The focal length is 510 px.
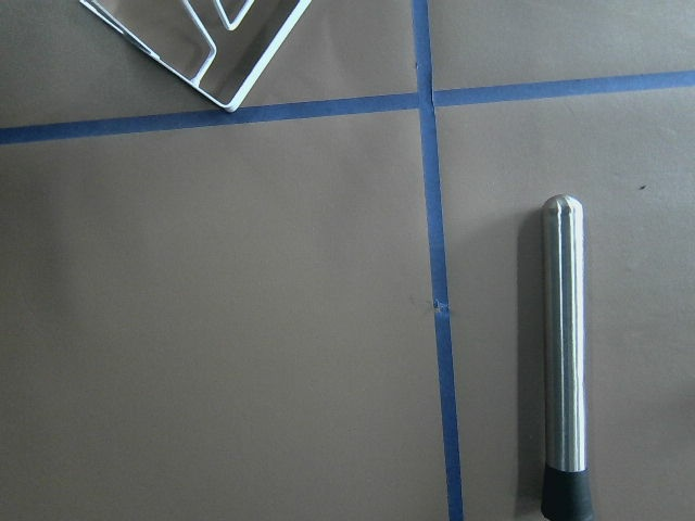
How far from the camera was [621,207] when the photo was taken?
12.80 inches

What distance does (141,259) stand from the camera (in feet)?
1.044

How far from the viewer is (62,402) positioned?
323 mm

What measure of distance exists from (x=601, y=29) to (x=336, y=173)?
19.0 cm

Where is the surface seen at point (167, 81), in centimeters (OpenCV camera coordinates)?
(-11.1, -11.2, 31.0)

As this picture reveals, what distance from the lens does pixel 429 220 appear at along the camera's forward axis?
0.322m

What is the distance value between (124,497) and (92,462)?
0.031m

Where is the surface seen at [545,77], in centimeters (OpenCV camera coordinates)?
(12.4, -11.7, 31.8)

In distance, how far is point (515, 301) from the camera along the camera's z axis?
1.074 ft

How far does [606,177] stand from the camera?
1.061ft

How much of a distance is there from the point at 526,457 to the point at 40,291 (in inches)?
13.06

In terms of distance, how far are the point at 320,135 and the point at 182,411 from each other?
198 millimetres

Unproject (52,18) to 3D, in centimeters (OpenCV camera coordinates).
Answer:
(-18.0, -14.9, 30.6)

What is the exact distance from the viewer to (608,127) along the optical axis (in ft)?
1.054

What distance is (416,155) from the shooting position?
31.9cm

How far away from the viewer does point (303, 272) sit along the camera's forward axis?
1.056 ft

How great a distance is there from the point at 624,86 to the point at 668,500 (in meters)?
0.278

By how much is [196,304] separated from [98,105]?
0.136 meters
